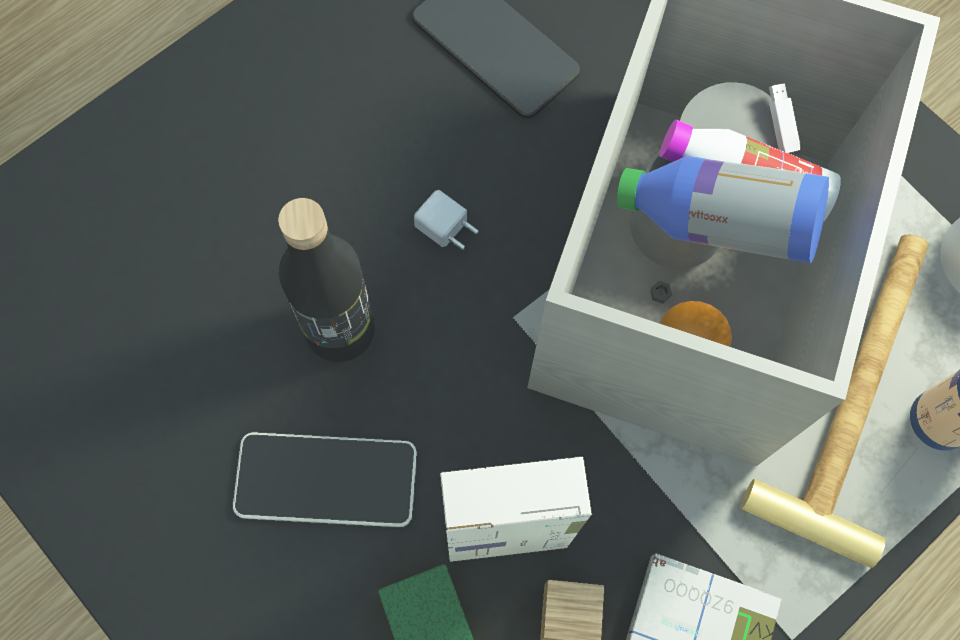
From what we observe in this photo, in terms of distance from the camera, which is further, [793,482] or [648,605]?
[793,482]

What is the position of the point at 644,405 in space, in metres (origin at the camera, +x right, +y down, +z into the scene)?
(0.128, 0.067, 0.848)

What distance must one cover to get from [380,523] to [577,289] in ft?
0.85

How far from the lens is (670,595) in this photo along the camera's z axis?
0.84m

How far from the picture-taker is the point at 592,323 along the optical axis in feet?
2.36

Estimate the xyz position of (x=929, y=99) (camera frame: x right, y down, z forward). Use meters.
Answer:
(0.822, -0.403, 1.986)

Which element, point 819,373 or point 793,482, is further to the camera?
point 793,482

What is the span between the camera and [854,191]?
82.8 cm

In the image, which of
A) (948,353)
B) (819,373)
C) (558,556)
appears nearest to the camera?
(819,373)

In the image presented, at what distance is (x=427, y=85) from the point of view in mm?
1010

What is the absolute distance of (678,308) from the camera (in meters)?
0.88

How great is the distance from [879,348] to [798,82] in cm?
23.0

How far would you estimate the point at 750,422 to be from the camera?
797mm

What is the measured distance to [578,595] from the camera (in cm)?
82.3

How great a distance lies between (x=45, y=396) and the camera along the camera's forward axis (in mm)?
910

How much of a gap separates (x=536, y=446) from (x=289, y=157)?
345 millimetres

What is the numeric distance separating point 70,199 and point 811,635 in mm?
729
